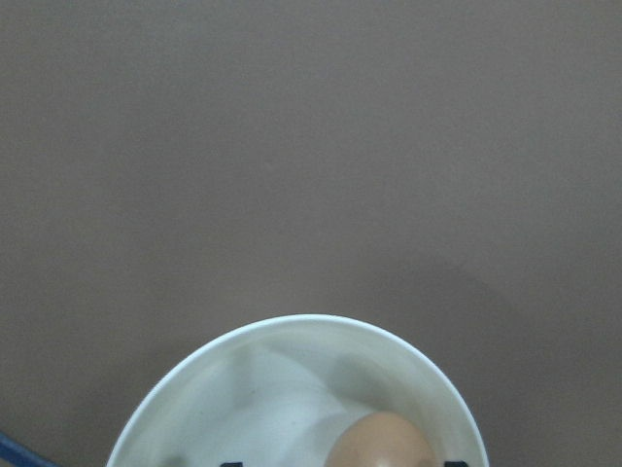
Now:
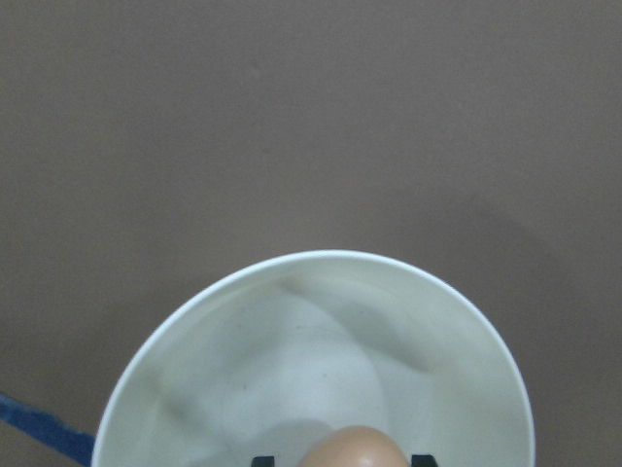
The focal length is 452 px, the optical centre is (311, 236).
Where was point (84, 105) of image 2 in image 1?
[124, 202]
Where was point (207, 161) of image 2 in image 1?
[228, 244]
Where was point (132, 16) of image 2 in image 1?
[164, 126]
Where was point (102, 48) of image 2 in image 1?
[139, 153]
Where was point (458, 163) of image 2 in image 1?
[444, 236]
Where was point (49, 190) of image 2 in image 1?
[93, 275]
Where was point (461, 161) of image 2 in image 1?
[446, 234]
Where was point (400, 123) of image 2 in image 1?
[392, 204]
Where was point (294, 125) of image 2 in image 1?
[302, 210]
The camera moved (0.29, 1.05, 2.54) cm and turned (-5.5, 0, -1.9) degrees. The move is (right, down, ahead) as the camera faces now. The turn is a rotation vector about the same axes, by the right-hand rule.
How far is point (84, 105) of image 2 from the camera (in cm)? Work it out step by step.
Match in image 1: (124, 202)
Lens distortion: small
Corrected for the turn = (124, 202) rotated by (5.5, 0, 1.9) degrees = (124, 152)
Shift in y = 152 - 105 = 47 px
Pixels from centre = 152 - 236 = -84 px
Depth = (focal length · move down - pixels from centre · move ahead) / shift = (452 · 1.05 - (-84) · 2.54) / 47 = (474.6 - (-213.36)) / 47 = 687.96 / 47 = 14.6 cm
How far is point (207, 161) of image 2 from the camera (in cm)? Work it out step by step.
Match in image 1: (228, 244)
Lens distortion: small
Corrected for the turn = (228, 244) rotated by (5.5, 0, 1.9) degrees = (228, 198)
Shift in y = 198 - 161 = 37 px
Pixels from centre = 198 - 236 = -38 px
Depth = (focal length · move down - pixels from centre · move ahead) / shift = (452 · 1.05 - (-38) · 2.54) / 37 = (474.6 - (-96.52)) / 37 = 571.12 / 37 = 15.4 cm
